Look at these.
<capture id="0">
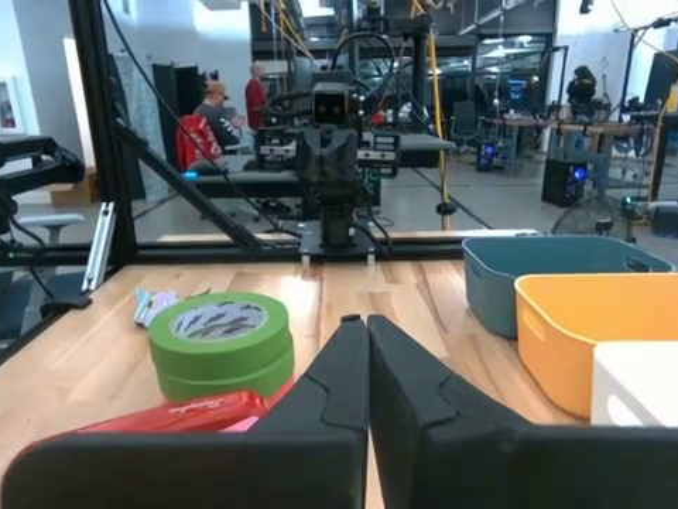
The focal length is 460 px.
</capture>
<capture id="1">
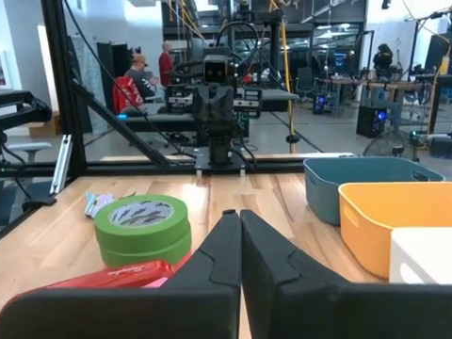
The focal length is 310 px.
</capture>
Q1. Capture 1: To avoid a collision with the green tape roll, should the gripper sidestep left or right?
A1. Right

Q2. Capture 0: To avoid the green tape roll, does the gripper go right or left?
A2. Right

